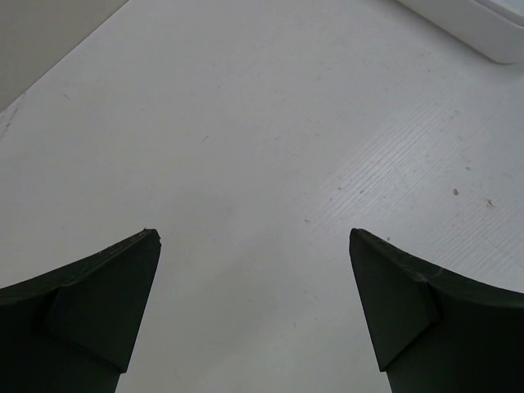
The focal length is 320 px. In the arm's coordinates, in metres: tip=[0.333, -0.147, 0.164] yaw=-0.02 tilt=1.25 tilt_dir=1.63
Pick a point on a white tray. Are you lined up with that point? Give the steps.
White tray: pixel (490, 24)
Going straight down, the gripper lands at: (302, 275)
Offset right in the image ≈ 0.182 m
Offset up in the image ≈ 0.203 m
Image right, in the arm's axes = (cos(yaw), sin(yaw)) = (cos(-0.02), sin(-0.02)) = (1.000, -0.020)
Image up, in the arm's axes = (-sin(yaw), cos(yaw)) = (0.020, 1.000)
Move = offset right * image right + offset up * image up = 0.182 * (1.000, -0.020) + 0.203 * (0.020, 1.000) = (0.186, 0.199) m
Target = tip + move = (0.333, -0.147) + (0.186, 0.199) = (0.519, 0.052) m
Distance to move = sqrt(0.186^2 + 0.199^2) = 0.272 m
Lined up (within 0.02 m)? 0.272 >= 0.02, so no
